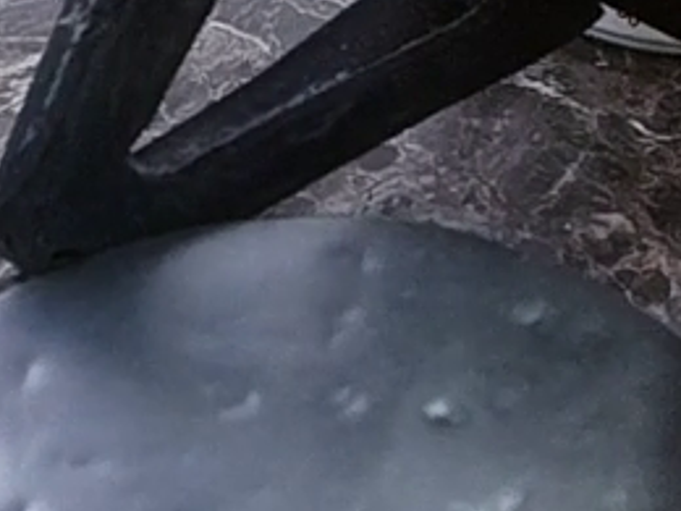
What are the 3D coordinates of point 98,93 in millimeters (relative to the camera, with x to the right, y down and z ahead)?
(-21, -15, 78)

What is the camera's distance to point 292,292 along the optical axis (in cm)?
8.1

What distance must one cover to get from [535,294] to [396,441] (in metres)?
0.02

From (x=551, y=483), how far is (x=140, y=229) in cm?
4.8

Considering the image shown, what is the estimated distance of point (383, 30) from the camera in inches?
4.07

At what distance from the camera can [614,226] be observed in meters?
0.22

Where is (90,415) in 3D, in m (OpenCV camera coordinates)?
(-0.020, 0.013, 0.069)

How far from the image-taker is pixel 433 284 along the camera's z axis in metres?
0.08

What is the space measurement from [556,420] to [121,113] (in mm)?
46

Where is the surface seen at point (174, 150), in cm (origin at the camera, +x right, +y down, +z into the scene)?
(-1.7, -1.1, 9.0)

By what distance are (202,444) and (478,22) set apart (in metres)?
0.06

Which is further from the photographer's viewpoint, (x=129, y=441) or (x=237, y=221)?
(x=237, y=221)

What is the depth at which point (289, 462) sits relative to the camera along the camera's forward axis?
0.07 metres

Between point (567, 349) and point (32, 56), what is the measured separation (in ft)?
0.97

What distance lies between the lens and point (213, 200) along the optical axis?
0.09 m

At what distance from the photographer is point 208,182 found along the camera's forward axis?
0.298ft

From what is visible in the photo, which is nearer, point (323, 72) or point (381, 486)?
point (381, 486)

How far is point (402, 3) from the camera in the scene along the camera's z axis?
4.23 inches

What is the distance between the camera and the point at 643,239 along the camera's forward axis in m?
0.21
